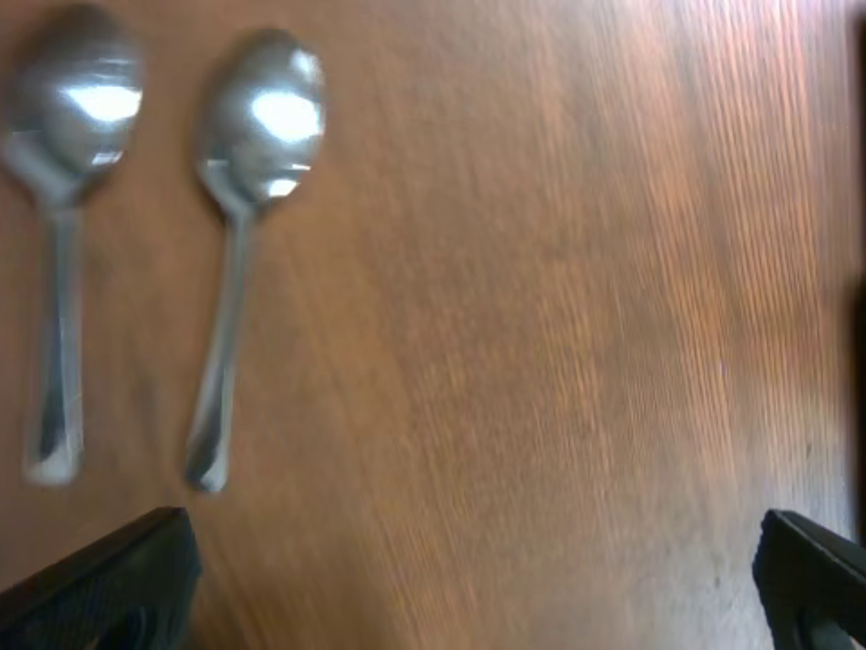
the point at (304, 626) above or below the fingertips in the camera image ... Below
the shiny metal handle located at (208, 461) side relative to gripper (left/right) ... Left
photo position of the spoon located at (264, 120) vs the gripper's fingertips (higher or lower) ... Higher
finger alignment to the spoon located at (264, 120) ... 0.077 metres to the left, 0.050 metres up
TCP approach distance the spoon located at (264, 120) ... 0.156 metres
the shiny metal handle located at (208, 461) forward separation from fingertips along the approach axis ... 0.134 metres
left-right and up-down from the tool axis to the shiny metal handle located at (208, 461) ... 0.115 metres to the left, 0.090 metres down
